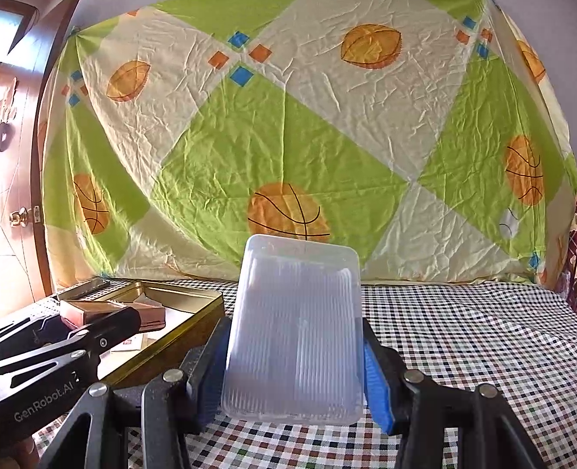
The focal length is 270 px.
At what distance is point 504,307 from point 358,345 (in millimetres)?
445

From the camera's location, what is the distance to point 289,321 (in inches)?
3.81

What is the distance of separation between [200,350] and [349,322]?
5.8 cm

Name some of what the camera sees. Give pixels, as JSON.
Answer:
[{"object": "ribbed clear plastic lid", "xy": [294, 334]}]

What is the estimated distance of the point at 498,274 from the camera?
0.447 meters

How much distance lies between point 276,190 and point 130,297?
334mm

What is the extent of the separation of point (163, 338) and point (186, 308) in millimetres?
170

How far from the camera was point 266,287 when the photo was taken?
4.08 inches

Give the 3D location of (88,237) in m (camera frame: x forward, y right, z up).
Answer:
(0.561, -0.531, 0.002)

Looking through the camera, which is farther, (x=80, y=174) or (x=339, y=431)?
(x=80, y=174)

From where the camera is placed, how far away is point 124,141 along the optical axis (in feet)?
1.663

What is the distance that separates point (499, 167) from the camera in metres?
0.422

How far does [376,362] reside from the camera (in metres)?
0.080

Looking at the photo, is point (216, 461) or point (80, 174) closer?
point (216, 461)

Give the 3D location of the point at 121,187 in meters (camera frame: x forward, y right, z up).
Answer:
(0.542, -0.398, 0.119)

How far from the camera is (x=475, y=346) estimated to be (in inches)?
10.43

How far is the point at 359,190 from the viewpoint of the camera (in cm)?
47.2
